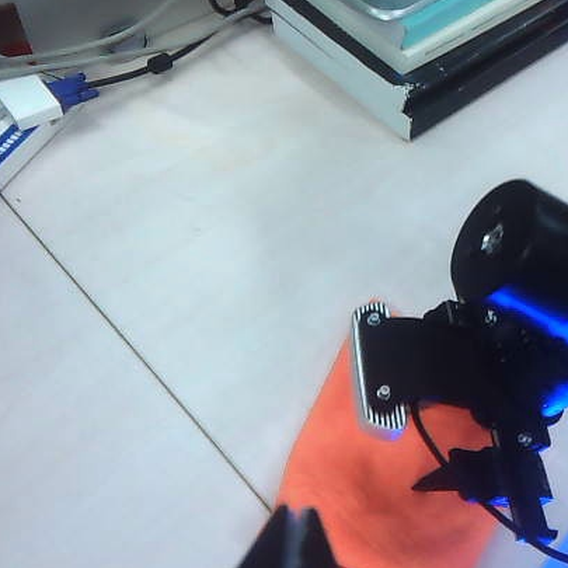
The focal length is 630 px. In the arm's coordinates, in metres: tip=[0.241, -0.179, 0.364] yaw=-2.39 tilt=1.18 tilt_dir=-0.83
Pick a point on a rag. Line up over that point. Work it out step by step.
Rag: pixel (375, 514)
Where the gripper would land: below the image
Offset right in the image ≈ 0.032 m
Offset up in the image ≈ 0.100 m
Image right, in the arm's axes = (cos(yaw), sin(yaw)) = (cos(-2.39), sin(-2.39)) = (-0.731, -0.683)
Image up, in the arm's axes = (-sin(yaw), cos(yaw)) = (0.683, -0.731)
Move = offset right × image right + offset up × image up = 0.032 × (-0.731, -0.683) + 0.100 × (0.683, -0.731) = (0.045, -0.095) m
Target = tip + move = (0.241, -0.179) + (0.045, -0.095) = (0.286, -0.274) m
Distance to move = √(0.045² + (-0.095)²) = 0.105 m
Lined up before moving (within 0.02 m)? 0.105 ≥ 0.02, so no
